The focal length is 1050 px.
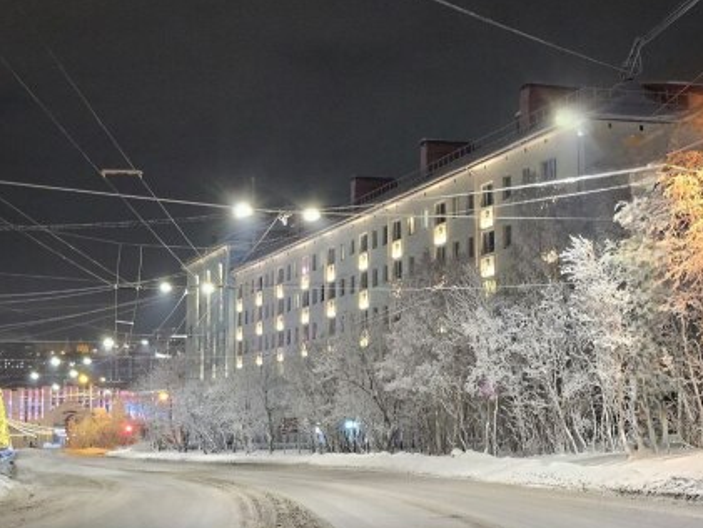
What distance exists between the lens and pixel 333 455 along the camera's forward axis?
6379cm

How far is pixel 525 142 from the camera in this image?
6301cm

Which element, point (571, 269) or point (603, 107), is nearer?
point (571, 269)

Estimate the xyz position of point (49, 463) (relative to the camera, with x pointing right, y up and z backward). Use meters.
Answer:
(-19.50, -12.90, -68.69)

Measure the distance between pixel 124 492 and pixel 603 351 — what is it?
17.3m

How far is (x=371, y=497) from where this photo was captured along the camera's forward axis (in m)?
26.3

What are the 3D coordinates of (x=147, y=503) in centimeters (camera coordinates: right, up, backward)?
(-494, -582, -2571)

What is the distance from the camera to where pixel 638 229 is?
119ft

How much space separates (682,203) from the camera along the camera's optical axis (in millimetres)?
33283

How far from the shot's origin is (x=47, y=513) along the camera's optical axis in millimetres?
23719

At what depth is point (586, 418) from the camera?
46.0 meters

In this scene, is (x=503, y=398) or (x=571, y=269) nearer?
(x=571, y=269)

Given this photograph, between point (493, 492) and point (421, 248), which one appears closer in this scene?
point (493, 492)

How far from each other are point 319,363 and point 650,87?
27.4 m

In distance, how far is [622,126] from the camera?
59193 millimetres

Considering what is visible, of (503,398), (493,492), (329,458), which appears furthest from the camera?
(329,458)

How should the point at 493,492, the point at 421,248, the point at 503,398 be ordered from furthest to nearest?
the point at 421,248 → the point at 503,398 → the point at 493,492

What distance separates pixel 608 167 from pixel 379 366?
1671 centimetres

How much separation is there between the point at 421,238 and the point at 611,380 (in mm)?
41576

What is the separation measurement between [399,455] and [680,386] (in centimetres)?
2036

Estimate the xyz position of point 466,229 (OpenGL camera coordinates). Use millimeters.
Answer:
(7821, 2322, -70921)

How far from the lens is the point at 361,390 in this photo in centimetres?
6462

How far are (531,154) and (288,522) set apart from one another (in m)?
46.7
